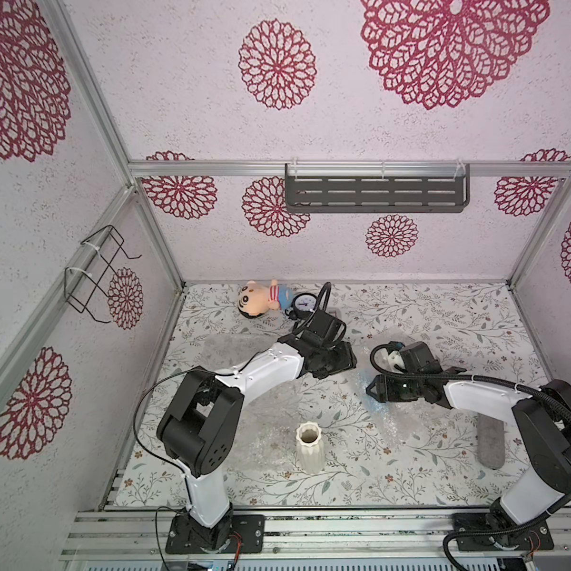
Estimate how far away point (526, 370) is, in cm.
102.3
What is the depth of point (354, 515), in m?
0.786
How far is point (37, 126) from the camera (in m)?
0.673
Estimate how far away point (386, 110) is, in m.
0.853
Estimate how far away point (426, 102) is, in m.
0.843
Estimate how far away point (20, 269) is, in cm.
64.0
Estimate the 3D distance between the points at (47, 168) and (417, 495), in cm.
103.6
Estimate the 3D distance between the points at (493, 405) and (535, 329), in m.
0.738
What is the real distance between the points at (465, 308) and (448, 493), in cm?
59.0
